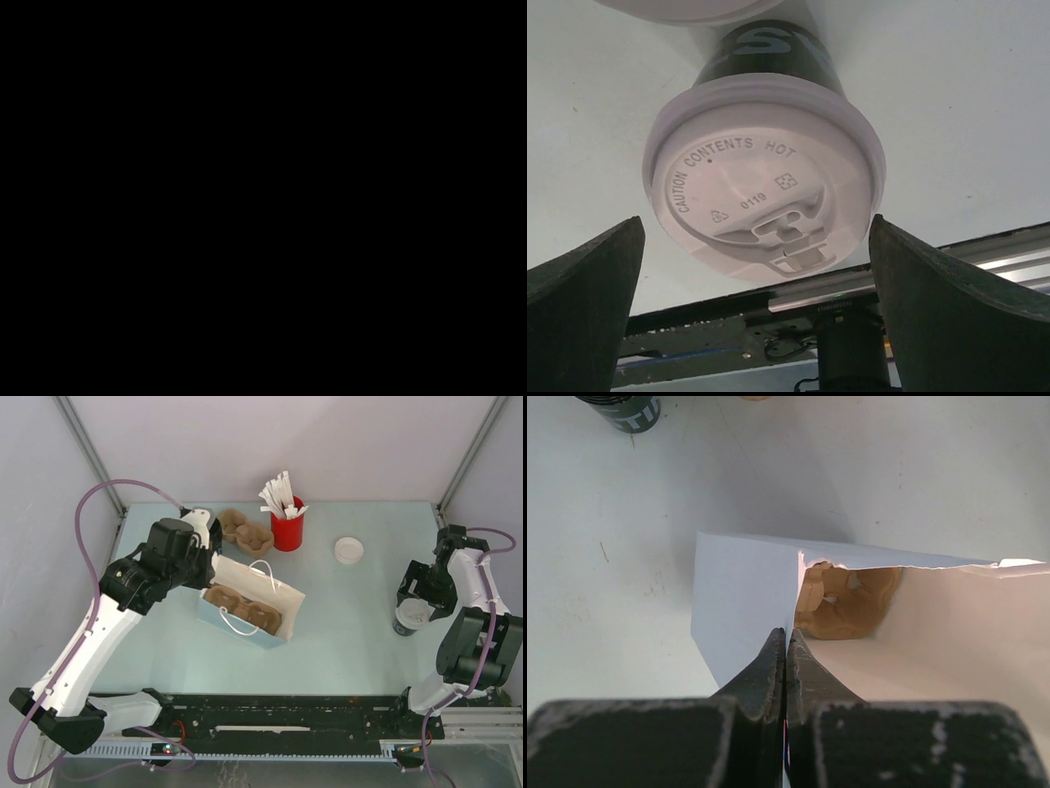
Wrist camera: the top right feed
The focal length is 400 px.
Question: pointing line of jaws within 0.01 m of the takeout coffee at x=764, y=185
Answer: Nope.

